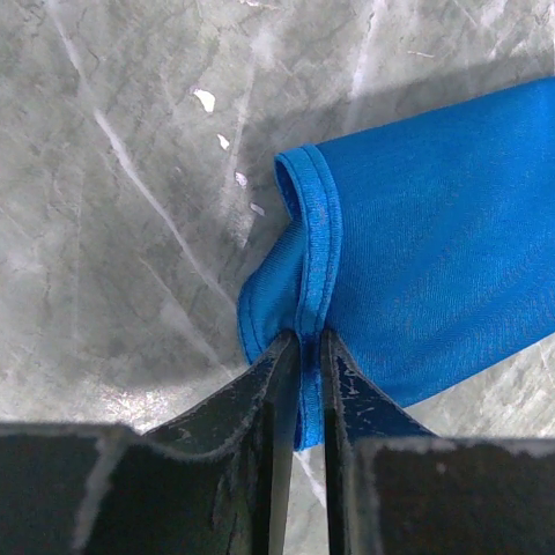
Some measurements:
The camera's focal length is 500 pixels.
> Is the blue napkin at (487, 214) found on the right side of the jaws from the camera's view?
yes
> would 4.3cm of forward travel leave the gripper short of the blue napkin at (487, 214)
no
